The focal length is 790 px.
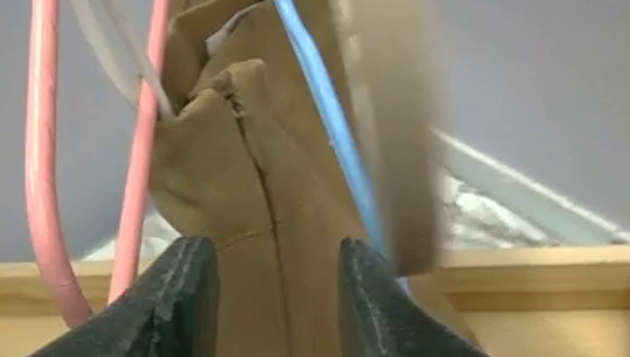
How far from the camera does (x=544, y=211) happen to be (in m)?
0.621

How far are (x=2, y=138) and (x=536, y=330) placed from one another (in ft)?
1.451

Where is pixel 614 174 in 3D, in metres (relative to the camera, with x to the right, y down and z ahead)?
(0.216, -0.003, 0.569)

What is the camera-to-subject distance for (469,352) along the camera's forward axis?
0.091 m

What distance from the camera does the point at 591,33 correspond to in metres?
0.512

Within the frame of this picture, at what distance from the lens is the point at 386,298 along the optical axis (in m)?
0.109

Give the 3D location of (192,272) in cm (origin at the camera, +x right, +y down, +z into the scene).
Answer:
(-1.9, 1.5, 12.2)

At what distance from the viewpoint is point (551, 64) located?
558mm

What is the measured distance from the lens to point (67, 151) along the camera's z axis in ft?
2.240

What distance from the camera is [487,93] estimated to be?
2.090 feet

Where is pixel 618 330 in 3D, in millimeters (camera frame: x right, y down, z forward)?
(198, 99, 517)

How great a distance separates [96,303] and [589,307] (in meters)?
0.360

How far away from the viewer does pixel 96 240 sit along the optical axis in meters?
0.739

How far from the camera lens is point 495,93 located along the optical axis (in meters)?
0.631
